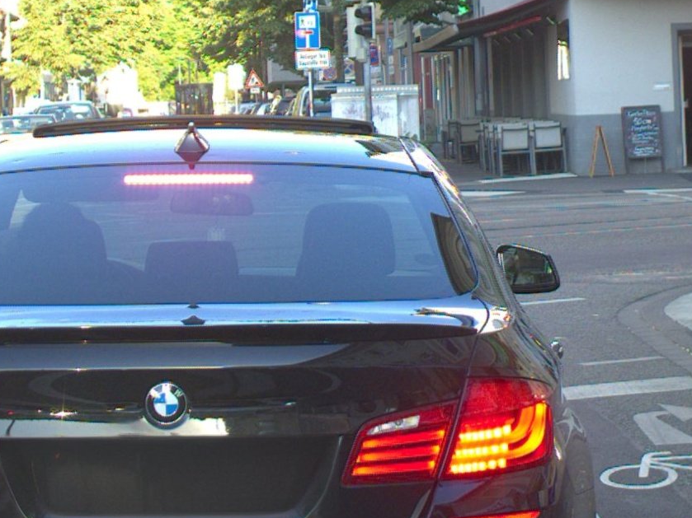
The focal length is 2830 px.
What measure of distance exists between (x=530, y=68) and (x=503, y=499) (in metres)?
55.0

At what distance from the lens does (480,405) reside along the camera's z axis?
5.66 meters

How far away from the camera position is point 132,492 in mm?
5720

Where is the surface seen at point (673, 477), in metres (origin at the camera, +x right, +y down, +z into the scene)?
(1.27, 0.84, 11.02)

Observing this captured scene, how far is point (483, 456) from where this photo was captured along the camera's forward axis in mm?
5685

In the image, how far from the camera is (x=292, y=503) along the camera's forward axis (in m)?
5.71

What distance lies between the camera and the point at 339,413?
571 cm

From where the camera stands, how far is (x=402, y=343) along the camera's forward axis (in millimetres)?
5697

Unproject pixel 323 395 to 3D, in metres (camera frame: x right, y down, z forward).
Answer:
(-0.04, 0.27, 5.61)

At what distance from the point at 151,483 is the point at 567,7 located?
46619 millimetres

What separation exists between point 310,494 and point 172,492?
321 millimetres

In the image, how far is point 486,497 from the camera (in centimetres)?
566

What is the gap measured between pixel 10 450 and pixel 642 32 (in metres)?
41.8

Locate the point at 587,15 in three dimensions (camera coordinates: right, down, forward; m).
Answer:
(4.14, -4.16, 48.37)

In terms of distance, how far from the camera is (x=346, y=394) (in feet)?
18.1

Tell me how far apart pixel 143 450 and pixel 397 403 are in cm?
52

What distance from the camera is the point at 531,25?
58.6 meters
